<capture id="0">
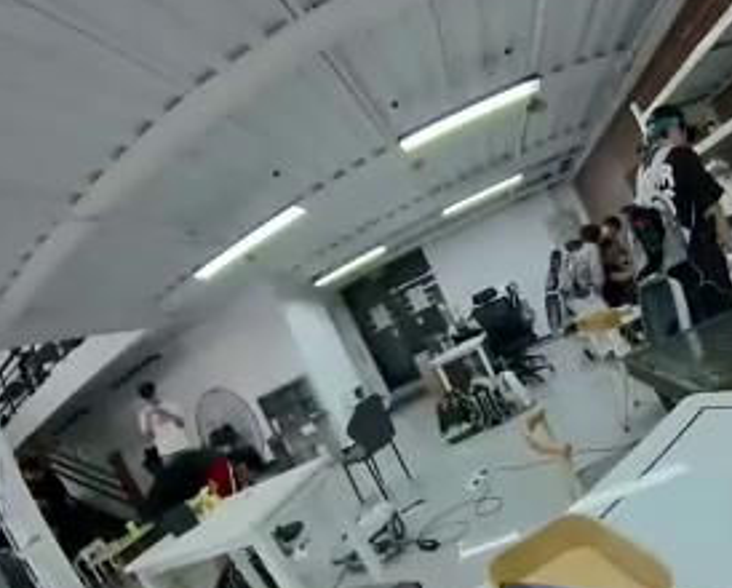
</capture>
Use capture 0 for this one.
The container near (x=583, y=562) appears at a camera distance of 1.0ft.
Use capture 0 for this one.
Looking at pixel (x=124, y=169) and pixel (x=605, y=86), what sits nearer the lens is pixel (x=124, y=169).
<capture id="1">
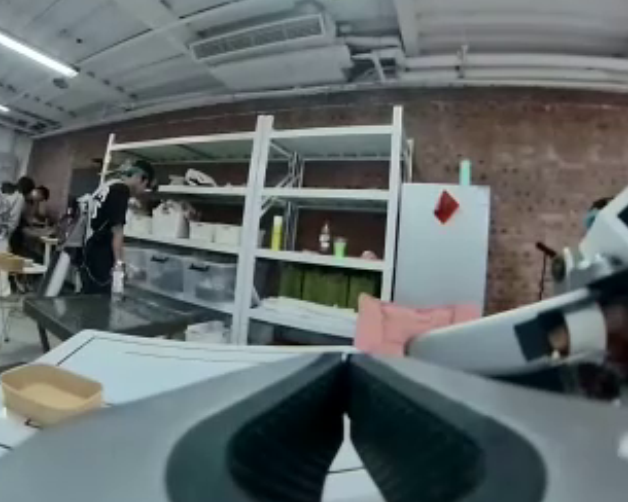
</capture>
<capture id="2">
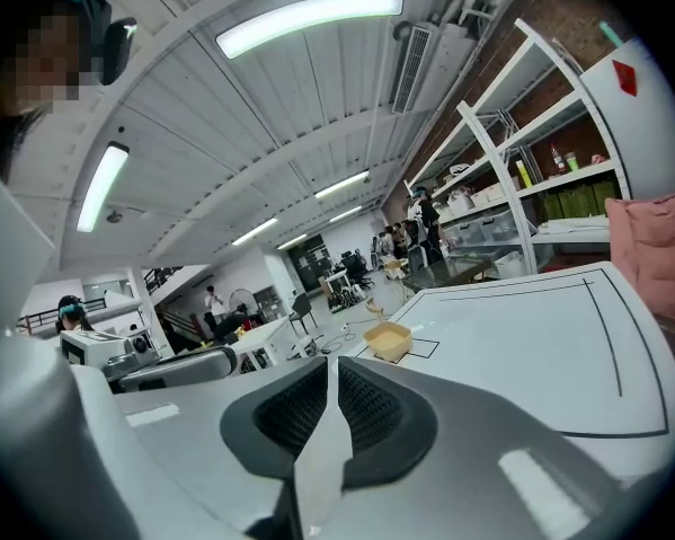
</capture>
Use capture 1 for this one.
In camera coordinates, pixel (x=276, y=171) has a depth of 9.3ft.
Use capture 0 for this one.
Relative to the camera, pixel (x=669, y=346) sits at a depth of 4.0ft.
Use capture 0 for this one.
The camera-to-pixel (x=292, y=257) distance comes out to 19.2ft.
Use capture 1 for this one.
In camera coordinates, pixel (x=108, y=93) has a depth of 12.3ft.
